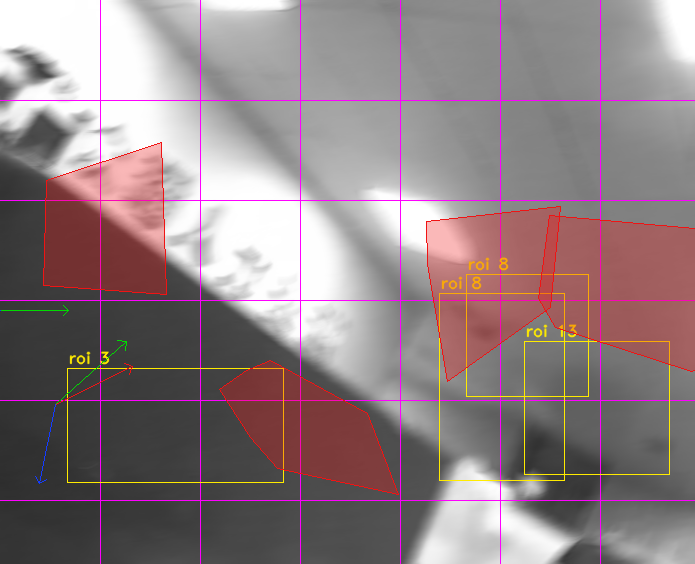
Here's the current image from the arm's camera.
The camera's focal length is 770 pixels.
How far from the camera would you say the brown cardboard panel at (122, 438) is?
Approx. 0.41 m

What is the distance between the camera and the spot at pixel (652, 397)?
Approx. 5.06 m

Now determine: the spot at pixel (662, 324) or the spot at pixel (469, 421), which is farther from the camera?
The spot at pixel (469, 421)

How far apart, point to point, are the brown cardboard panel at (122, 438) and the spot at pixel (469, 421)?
Approx. 5.31 m

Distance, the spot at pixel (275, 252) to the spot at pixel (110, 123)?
Approx. 1.47 m

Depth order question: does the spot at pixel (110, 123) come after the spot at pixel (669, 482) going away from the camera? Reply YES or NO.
NO

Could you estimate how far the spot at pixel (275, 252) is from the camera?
Approx. 5.10 m

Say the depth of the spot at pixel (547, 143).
Approx. 3.32 m

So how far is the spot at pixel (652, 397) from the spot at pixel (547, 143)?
Approx. 2.57 m

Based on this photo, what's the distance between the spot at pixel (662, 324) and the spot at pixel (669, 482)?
Approx. 1.59 m

